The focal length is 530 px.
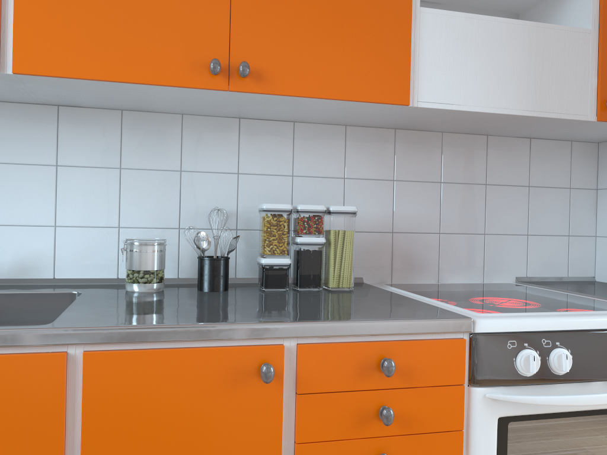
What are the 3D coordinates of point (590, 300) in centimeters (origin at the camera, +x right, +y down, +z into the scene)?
(89, 23, 155)

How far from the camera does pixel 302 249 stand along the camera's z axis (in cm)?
158

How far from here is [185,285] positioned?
1.65 meters

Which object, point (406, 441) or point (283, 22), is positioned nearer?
point (406, 441)

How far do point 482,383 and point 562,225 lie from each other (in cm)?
111

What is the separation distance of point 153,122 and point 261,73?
0.46 m

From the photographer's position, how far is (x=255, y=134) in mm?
1757

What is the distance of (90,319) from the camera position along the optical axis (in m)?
1.08

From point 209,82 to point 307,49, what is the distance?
286 mm

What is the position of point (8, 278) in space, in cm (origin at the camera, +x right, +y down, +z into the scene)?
(-84, 17, 158)

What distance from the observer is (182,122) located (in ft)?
5.58

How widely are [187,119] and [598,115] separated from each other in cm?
131

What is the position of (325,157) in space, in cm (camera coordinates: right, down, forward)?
(13, -22, 182)

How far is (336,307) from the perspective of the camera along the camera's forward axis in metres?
1.31

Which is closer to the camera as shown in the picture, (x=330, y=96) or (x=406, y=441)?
(x=406, y=441)

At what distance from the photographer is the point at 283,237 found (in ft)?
5.15

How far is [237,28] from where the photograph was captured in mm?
1379

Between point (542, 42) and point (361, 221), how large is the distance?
794 mm

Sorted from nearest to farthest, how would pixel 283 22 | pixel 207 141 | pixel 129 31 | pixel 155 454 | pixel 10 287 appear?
pixel 155 454 → pixel 129 31 → pixel 283 22 → pixel 10 287 → pixel 207 141

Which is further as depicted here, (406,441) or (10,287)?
(10,287)

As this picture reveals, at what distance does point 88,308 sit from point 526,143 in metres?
1.66

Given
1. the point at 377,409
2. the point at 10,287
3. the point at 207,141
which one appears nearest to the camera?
the point at 377,409

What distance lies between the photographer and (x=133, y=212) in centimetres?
167
